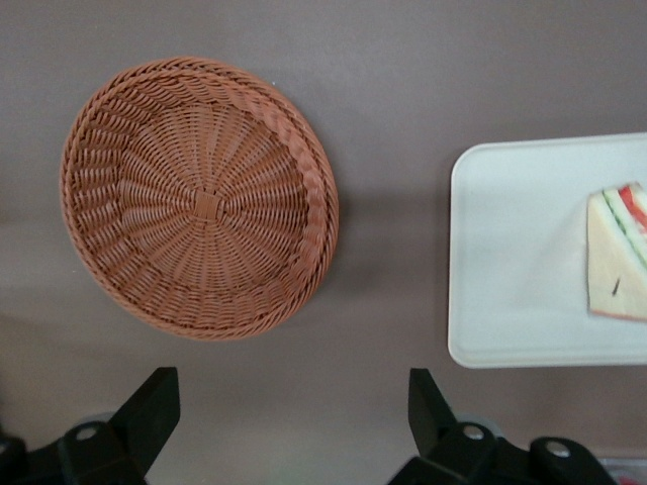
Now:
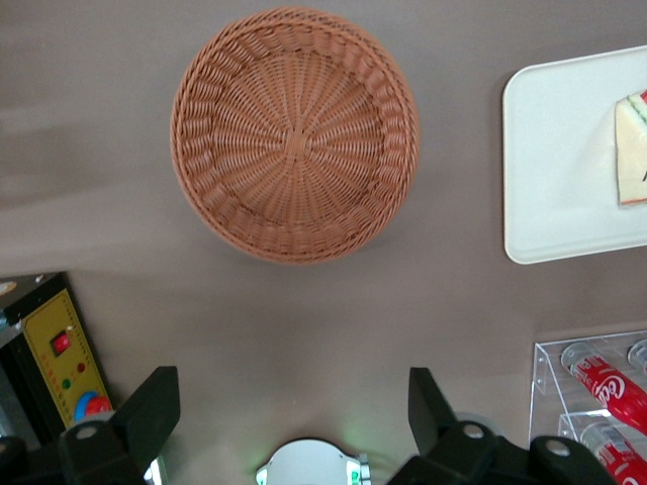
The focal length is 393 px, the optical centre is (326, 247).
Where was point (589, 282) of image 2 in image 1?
[551, 396]
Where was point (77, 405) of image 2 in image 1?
out of view
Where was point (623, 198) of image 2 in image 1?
[592, 307]
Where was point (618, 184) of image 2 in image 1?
[588, 289]
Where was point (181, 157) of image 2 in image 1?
[71, 208]
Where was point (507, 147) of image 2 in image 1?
[456, 232]
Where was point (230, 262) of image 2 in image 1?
[138, 321]
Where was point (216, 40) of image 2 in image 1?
[110, 86]
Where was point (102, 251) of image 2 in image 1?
[1, 292]
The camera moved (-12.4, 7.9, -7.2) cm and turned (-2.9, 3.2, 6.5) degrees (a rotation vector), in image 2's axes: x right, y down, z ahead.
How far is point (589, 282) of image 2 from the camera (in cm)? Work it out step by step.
In image 1: (551, 396)
Lens distortion: small
Without the rotation = (551, 396) rotated by (2.9, -3.2, -6.5) degrees = (533, 346)
Shift in y = 346 - 282 = 64 px
Pixels from centre = 346 - 247 = 99 px
Depth = (focal length * move down - pixels from centre * move ahead) / shift = (393 * 7.9 - 99 * (-7.2)) / 64 = (3104.7 - (-712.8)) / 64 = 3817.5 / 64 = 59.6 cm
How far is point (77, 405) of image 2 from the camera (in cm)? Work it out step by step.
In image 1: out of view, so can't triangulate
Depth: about 55.6 cm
